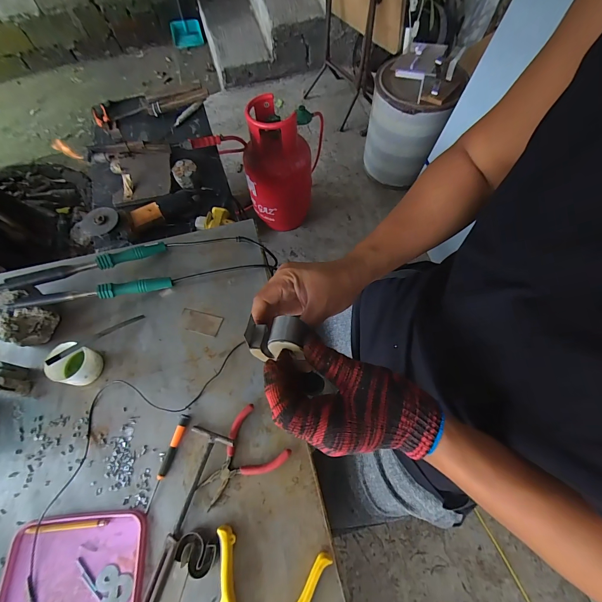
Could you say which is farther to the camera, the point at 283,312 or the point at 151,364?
the point at 151,364

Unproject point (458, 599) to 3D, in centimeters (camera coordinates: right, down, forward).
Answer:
(49.9, 94.3, 97.6)

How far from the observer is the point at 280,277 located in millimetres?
327

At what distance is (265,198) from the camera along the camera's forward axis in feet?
4.554

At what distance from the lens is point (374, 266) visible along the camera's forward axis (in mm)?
365

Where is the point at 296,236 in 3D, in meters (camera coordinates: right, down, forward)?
(-0.023, -0.342, 1.625)

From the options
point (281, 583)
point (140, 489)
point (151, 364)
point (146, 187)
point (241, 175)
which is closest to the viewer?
point (281, 583)

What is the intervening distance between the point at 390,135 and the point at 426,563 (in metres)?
1.703

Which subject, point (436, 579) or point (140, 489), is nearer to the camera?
point (140, 489)

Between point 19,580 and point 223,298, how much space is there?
0.494 metres

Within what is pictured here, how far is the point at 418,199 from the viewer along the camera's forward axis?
382 millimetres

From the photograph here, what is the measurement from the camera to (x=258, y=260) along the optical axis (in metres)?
0.636

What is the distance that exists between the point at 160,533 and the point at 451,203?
604mm

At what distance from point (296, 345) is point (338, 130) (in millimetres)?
2046

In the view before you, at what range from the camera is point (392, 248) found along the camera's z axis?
14.63 inches

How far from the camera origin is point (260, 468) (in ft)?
1.554

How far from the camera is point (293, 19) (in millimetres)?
1984

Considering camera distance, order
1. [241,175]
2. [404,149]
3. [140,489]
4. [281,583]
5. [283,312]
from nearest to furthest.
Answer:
[283,312] → [281,583] → [140,489] → [404,149] → [241,175]

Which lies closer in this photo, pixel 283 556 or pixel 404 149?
pixel 283 556

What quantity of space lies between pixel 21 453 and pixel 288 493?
1.429ft

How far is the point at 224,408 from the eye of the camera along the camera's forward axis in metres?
0.521

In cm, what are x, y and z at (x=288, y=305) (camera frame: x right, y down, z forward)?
(-1.4, 0.6, 36.3)

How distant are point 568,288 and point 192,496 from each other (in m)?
0.526
